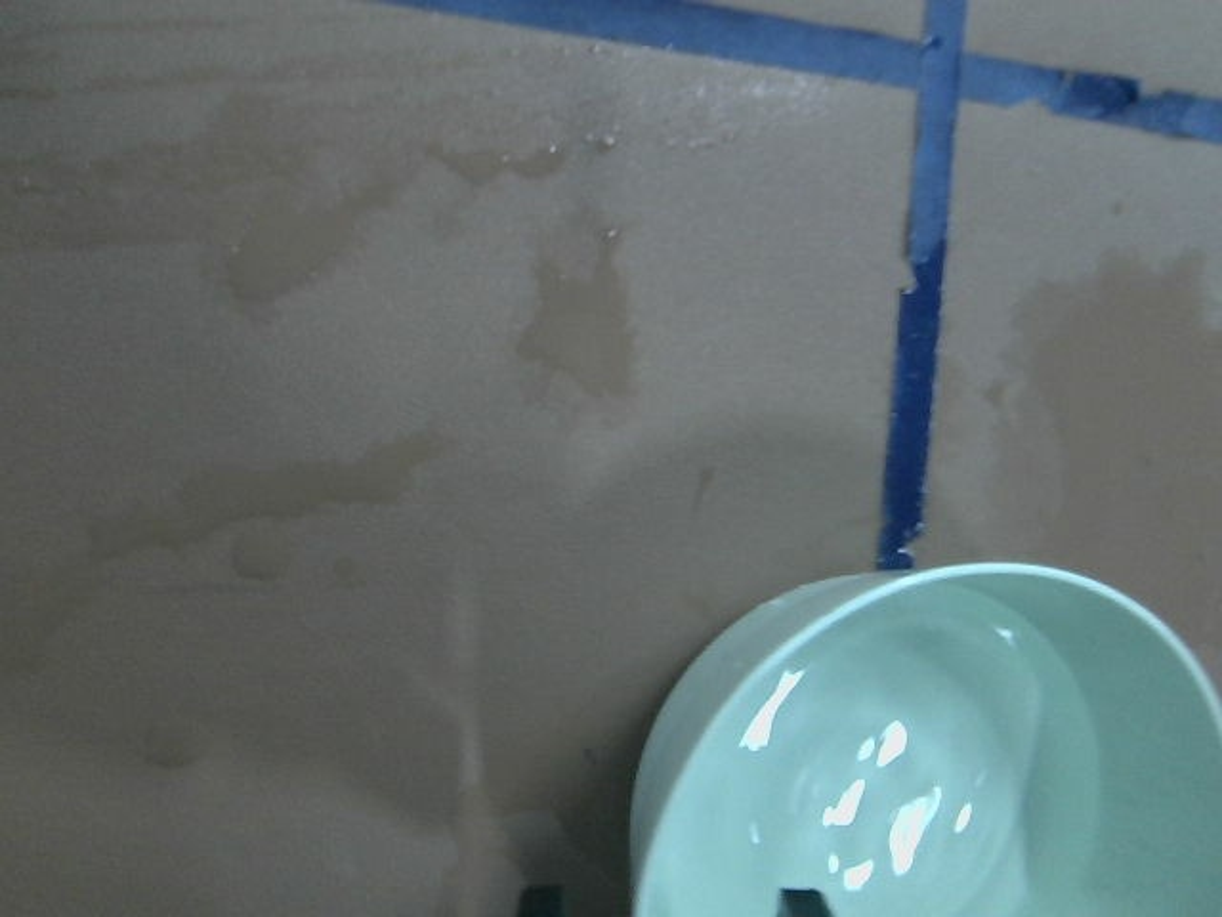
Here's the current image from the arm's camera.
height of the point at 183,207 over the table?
0 millimetres
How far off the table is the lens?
174 millimetres
